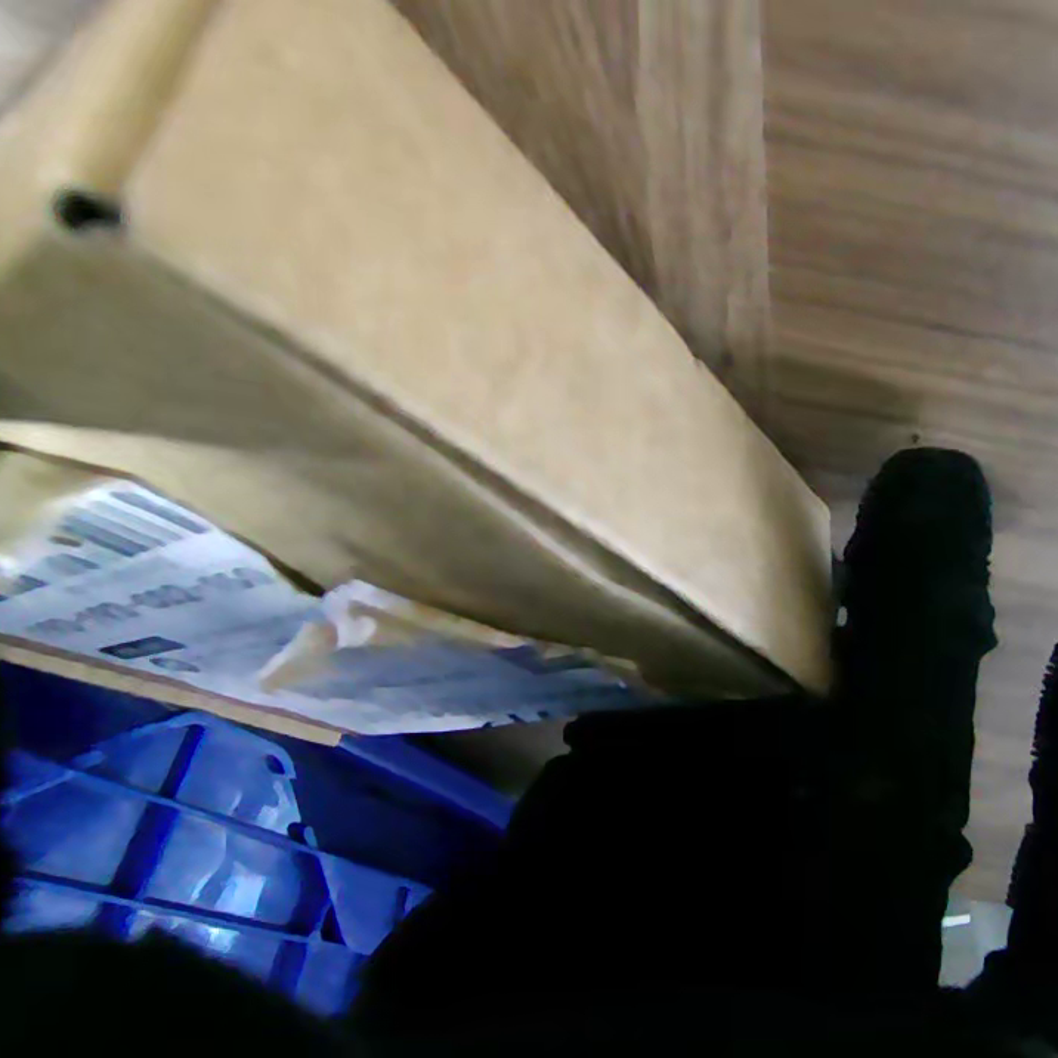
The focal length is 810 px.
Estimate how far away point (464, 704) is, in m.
0.11
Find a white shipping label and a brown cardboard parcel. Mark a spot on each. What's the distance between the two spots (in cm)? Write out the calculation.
White shipping label: at (132, 585), depth ≈ 8.7 cm
Brown cardboard parcel: at (290, 312), depth ≈ 5.4 cm
Gap across the image ≈ 3.8 cm
Depth gap = 8.7 - 5.4 = 3.3 cm
Distance = √(gap across the image² + depth gap²) = √(3.8² + 3.3²) = 5.0 cm
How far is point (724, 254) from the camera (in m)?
0.09
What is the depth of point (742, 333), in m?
0.10
